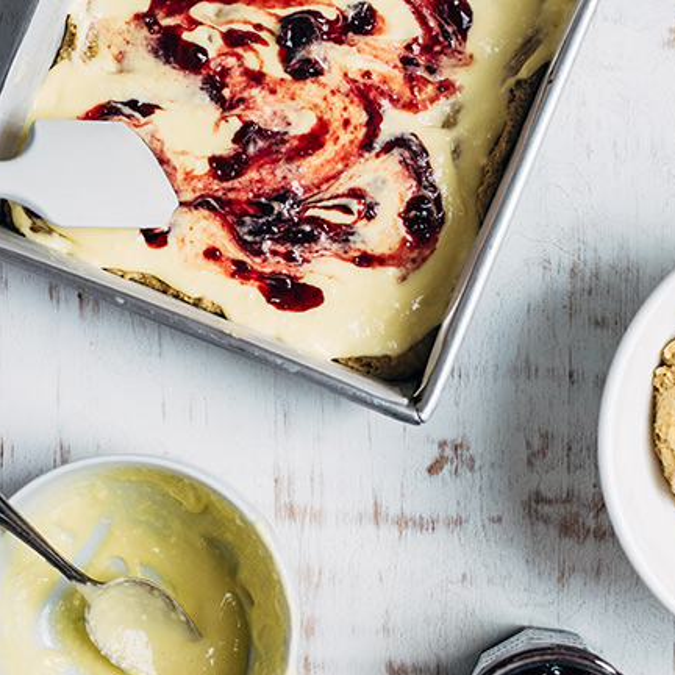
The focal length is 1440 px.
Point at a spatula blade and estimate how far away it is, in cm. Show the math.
Pixel: (92, 175)
Edges: (21, 155), (177, 200)
Apparent size = sqrt((177 - 21)^2 + (200 - 155)^2) = 162 px
Actual size ≈ 7.0 cm
Distance from the camera = focal length * actual size / apparent size = 1440 * 7.0 / 162 = 62.2 cm
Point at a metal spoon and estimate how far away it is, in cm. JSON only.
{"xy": [107, 602], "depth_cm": 64.5}
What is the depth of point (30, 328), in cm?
67.2
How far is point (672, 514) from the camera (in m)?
0.631
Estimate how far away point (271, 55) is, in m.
0.640
